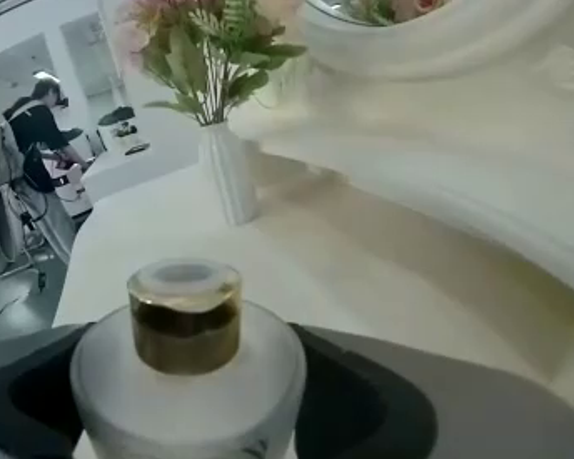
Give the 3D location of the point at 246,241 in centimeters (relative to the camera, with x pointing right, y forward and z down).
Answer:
(-4.2, 26.8, 1.3)

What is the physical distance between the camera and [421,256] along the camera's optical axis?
0.217 meters

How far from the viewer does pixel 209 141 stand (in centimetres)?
25.3

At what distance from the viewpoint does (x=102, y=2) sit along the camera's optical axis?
57.5 centimetres

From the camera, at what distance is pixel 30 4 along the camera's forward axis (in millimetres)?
1189

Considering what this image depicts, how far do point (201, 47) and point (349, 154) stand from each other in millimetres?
156

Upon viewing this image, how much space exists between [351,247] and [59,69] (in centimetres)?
345.6

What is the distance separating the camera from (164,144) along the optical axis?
94.8cm

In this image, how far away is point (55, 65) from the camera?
167.8 centimetres

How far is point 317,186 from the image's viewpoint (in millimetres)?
359

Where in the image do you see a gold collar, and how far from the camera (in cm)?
(182,317), 6.0 cm

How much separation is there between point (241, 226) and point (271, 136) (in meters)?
0.109

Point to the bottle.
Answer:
(182, 424)

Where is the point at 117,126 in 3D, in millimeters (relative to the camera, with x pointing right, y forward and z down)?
(-1468, 1788, -950)

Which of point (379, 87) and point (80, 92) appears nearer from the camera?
point (379, 87)

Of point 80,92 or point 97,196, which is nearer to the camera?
point 97,196

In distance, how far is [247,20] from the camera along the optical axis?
0.148m

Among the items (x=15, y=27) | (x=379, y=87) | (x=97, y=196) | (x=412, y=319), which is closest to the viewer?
(x=412, y=319)

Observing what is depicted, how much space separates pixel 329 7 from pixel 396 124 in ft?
0.622
